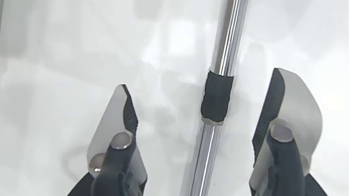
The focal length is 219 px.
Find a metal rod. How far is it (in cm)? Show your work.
Position in the image: (236, 2)
Edge pixels: (211, 61), (235, 66)
Size in pixels = sqrt((235 - 211)^2 + (66 - 61)^2) = 25 px
Actual size ≈ 1.6 cm
Distance = focal length * actual size / size in pixels = 219 * 1.6 / 25 = 14.0 cm
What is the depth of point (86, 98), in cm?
17.5
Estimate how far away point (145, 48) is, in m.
0.163
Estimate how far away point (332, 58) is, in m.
0.157
